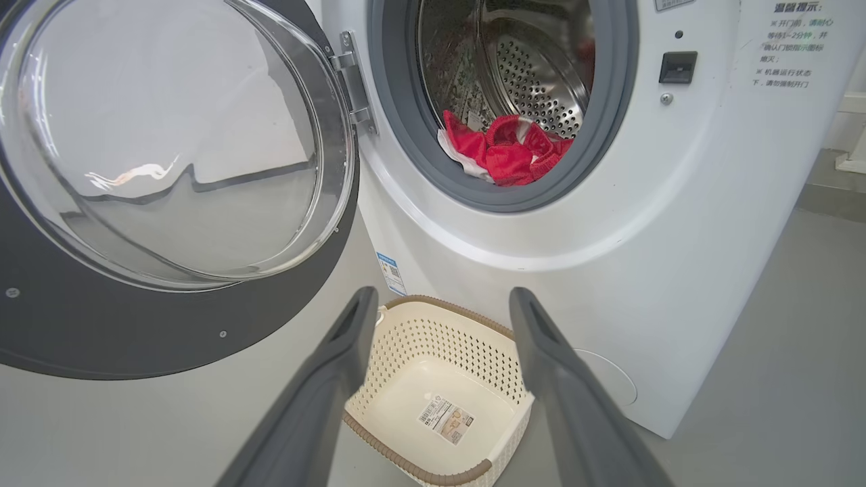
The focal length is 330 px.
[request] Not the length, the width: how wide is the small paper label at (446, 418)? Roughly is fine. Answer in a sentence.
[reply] The small paper label at (446, 418) is roughly 0.05 m across.
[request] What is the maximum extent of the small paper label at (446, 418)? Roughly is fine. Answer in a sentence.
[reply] Tip to tip, the small paper label at (446, 418) measures about 0.07 m.
